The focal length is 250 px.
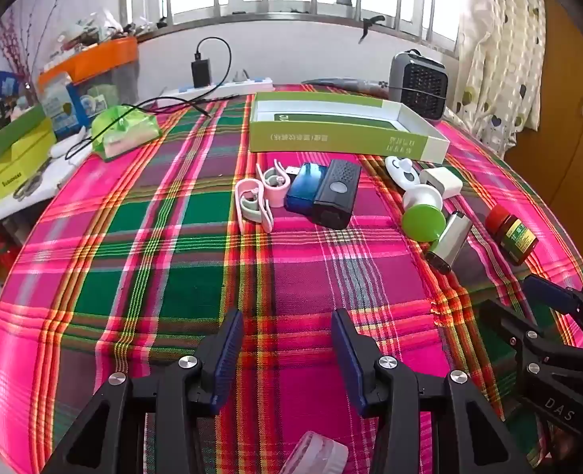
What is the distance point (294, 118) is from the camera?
324 mm

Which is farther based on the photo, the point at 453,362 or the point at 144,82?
the point at 144,82

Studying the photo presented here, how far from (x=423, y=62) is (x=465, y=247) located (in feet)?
1.119

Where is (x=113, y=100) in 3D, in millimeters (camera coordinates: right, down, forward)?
(-439, -353, 426)

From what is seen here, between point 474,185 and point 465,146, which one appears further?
point 465,146

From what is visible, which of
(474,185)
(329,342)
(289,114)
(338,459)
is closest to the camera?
(338,459)

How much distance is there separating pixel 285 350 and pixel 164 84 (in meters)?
0.781

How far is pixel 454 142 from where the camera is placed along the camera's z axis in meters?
0.341

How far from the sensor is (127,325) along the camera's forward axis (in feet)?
0.371

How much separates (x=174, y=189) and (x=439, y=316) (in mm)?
230

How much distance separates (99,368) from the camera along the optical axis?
0.091 m

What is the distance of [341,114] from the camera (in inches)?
13.64

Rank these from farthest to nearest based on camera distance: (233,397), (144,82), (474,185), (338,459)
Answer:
(144,82), (474,185), (233,397), (338,459)

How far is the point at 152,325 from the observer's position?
115mm

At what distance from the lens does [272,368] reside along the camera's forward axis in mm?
104

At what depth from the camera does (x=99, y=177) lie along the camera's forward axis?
0.231 m

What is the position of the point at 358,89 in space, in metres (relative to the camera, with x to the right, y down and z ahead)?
(0.163, -0.361, 0.508)

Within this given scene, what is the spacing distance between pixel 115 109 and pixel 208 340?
40.6cm

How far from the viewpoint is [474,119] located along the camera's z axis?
54.9cm

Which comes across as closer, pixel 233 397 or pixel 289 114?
pixel 233 397

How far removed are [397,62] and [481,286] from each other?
0.375 meters

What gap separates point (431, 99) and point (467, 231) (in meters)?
0.307

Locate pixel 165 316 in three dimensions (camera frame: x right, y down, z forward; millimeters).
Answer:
(-71, 44, 120)
